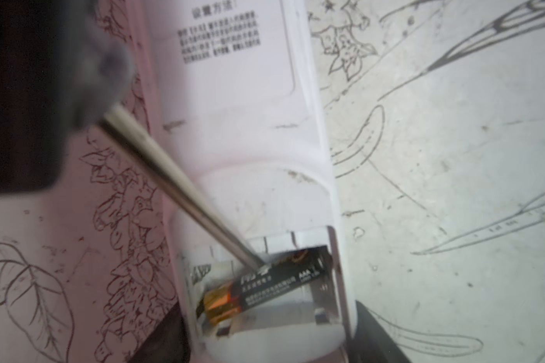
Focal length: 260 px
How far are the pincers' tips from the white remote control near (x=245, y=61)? 8.2 centimetres, roughly.
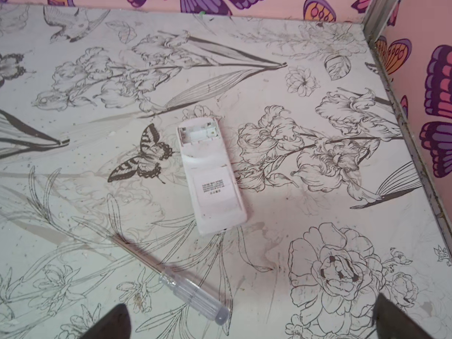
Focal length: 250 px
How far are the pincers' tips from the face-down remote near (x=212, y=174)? 21.0 centimetres, roughly.
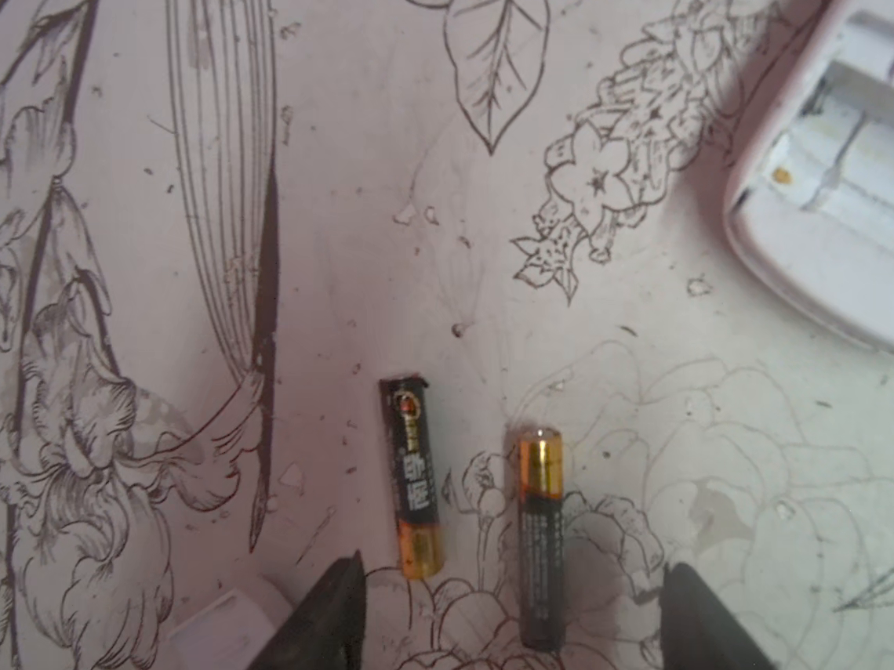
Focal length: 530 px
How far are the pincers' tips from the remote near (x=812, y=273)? 7.7 centimetres, roughly.
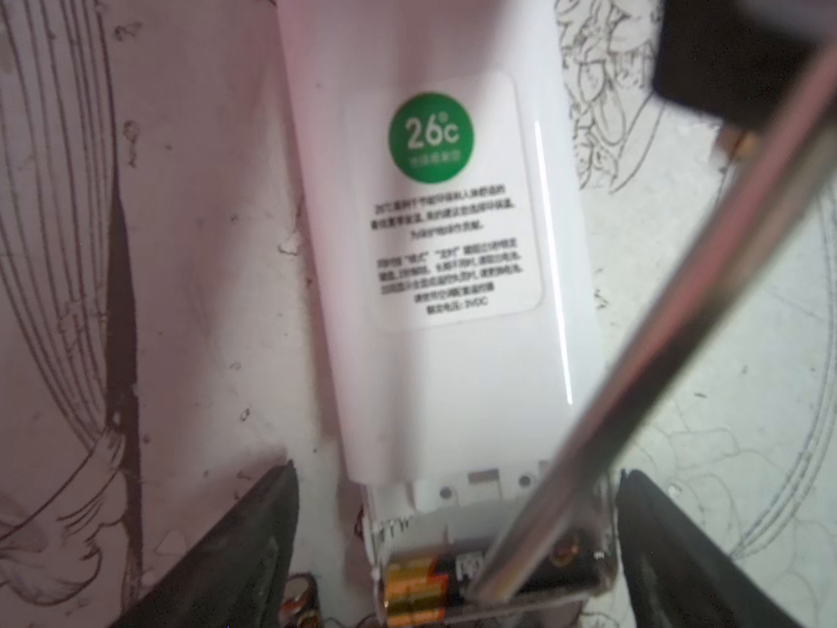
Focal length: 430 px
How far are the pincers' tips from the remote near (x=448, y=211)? 6.0 centimetres, roughly.
